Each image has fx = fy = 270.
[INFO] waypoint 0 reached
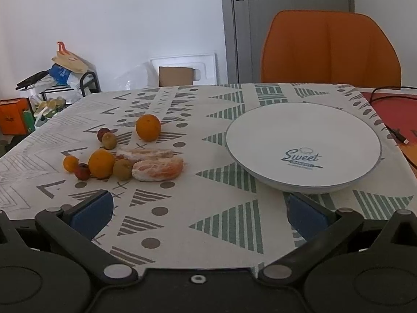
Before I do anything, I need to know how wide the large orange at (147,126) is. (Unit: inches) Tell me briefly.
Best guess: 1.7 inches.
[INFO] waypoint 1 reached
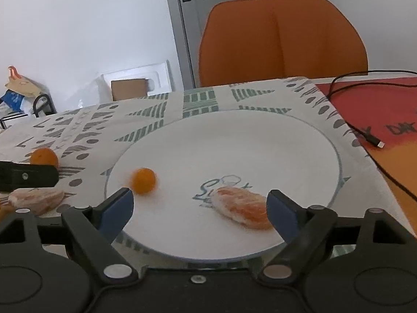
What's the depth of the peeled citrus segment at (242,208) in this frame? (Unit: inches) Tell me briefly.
Roughly 8.0 inches from the viewpoint.
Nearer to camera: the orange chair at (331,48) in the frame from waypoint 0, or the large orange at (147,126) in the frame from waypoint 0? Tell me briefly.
Going with the large orange.
